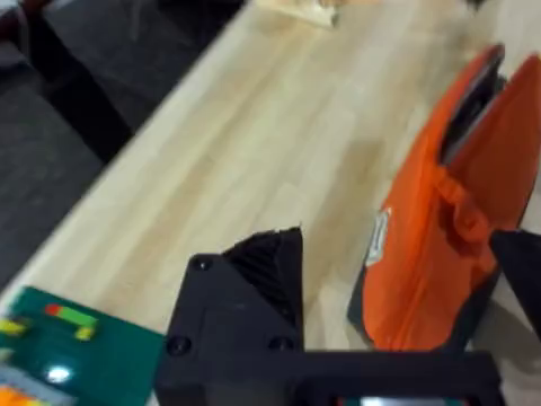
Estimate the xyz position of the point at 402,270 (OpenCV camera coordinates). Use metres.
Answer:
(0.071, 0.036, 0.214)

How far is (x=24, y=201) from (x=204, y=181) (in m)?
1.733

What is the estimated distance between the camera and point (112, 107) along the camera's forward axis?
1384 millimetres

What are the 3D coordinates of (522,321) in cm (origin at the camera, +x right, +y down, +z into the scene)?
(16.4, 7.7, 25.4)

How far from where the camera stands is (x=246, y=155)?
1.321ft

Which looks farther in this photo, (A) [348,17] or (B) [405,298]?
(A) [348,17]

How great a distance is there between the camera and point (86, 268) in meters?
0.371

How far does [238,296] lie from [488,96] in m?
0.202

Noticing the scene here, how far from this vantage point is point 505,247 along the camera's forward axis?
15.6 centimetres

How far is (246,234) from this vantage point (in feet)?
1.145

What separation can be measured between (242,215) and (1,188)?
1.943 m

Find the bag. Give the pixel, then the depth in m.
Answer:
[422,237], 0.209 m

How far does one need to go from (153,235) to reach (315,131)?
0.178m

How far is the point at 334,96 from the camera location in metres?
0.419

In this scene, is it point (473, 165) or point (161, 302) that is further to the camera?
point (161, 302)

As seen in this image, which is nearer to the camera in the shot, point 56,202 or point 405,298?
point 405,298

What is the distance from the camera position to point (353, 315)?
279 millimetres

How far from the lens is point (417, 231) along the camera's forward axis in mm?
211
